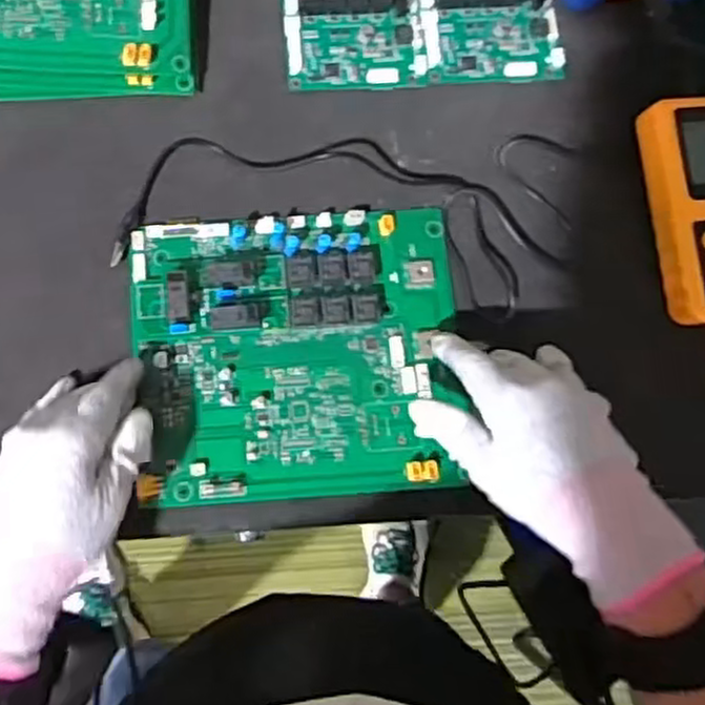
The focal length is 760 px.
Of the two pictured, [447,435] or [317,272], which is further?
[317,272]

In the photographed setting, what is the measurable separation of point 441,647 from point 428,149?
306 mm

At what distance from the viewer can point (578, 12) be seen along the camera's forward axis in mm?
529

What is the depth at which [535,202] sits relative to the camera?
519mm

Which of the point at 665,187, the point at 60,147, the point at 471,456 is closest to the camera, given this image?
the point at 471,456

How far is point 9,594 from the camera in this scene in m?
0.338

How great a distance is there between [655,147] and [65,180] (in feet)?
1.241

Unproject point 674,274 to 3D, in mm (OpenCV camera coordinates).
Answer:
(195, -53, 513)

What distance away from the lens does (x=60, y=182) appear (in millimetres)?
455

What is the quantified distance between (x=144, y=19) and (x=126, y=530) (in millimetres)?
314

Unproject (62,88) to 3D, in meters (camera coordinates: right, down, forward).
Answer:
(-0.190, -0.174, 0.460)

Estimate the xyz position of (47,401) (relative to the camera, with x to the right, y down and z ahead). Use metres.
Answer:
(-0.180, 0.028, 0.435)

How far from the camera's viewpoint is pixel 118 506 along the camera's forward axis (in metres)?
0.375

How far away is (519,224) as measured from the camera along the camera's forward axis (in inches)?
20.31

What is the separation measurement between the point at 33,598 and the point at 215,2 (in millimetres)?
390

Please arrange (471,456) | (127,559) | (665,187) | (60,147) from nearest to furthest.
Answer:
(471,456)
(60,147)
(665,187)
(127,559)

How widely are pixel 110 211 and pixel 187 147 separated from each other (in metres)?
0.068

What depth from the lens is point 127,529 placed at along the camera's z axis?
0.450 meters

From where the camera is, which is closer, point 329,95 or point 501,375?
point 501,375

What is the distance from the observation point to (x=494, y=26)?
52.7cm

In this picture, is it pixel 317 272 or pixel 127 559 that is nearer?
pixel 317 272

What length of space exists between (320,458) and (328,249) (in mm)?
128

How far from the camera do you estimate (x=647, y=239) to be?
1.743 feet
